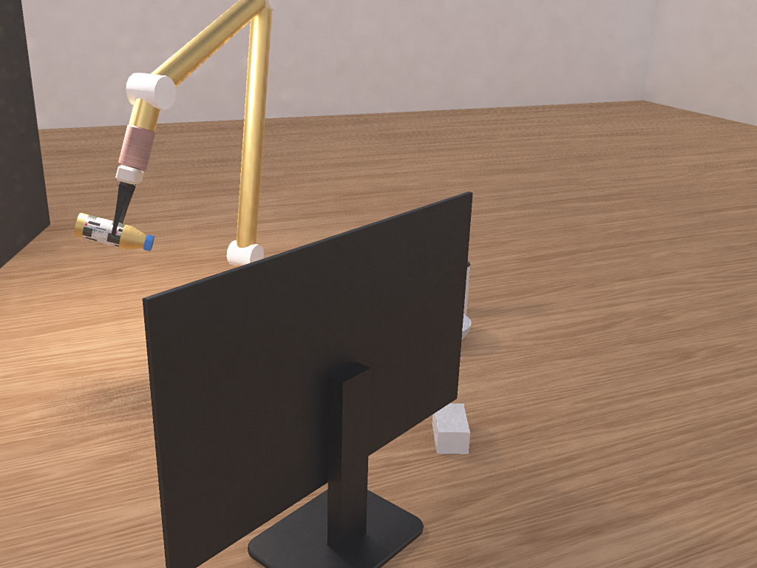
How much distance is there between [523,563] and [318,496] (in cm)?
32.2

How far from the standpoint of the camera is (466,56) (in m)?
4.57

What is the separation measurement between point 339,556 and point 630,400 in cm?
72.0

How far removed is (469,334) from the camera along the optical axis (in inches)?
70.95

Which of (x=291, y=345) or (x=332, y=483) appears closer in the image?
(x=291, y=345)

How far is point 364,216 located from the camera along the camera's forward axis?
262.5cm

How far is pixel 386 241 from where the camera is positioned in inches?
41.02

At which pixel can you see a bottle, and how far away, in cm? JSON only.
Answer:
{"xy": [104, 232], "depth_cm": 147.2}

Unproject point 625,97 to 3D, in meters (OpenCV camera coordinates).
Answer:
(1.597, -1.209, 5.139)

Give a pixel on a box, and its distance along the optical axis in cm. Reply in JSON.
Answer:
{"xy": [451, 430], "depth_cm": 134.7}

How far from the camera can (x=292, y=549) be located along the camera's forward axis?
1110 mm

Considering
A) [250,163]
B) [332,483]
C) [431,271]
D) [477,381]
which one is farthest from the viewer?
[250,163]

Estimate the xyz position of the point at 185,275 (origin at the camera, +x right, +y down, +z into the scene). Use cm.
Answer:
(-50.7, -2.2, 208.7)

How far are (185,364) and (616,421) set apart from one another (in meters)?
0.93

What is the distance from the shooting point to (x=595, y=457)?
1361 millimetres

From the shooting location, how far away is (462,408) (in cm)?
141.3

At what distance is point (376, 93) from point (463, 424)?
3.32 meters

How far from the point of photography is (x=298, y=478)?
1030 millimetres

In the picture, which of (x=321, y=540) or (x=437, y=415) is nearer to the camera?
(x=321, y=540)
